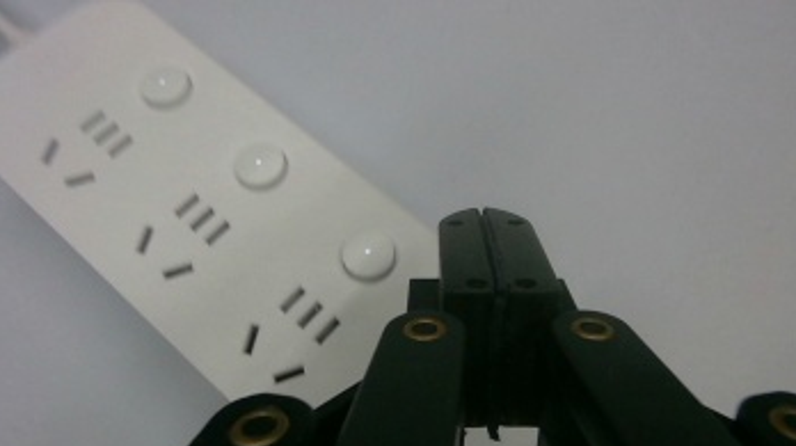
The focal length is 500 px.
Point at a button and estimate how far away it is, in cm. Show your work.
Location: (369, 248)
Edges: (341, 256), (394, 256)
Span in pixels = 394 - 341 = 53 px
Real span ≈ 1.4 cm
Depth = focal length · real span / span in pixels = 500 · 1.4 / 53 = 13.2 cm
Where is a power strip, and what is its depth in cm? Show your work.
Location: (241, 236)
Edges: (118, 290), (264, 102)
Span in pixels = √((264 - 118)² + (290 - 102)²) = 238 px
Real span ≈ 6.8 cm
Depth = focal length · real span / span in pixels = 500 · 6.8 / 238 = 14.3 cm
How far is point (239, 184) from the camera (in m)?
0.14
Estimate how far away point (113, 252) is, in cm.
13.4
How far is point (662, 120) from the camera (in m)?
0.19
